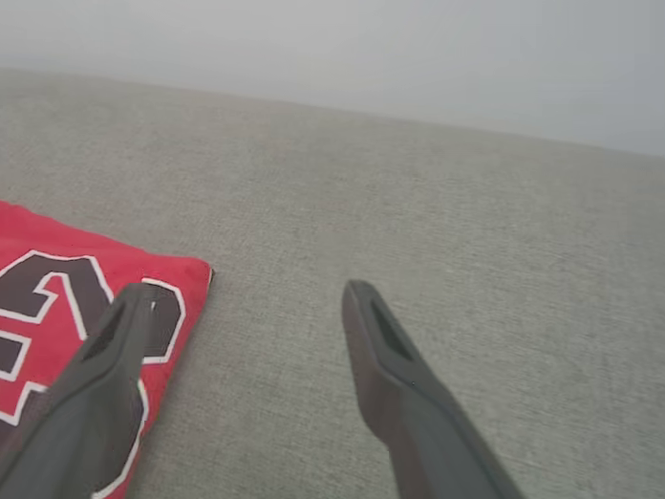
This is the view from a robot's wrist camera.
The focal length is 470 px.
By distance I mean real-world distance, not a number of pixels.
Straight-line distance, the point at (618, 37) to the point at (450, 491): 53.3 cm.
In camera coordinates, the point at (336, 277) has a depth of 25.6 cm.
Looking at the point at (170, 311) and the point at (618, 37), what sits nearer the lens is the point at (170, 311).
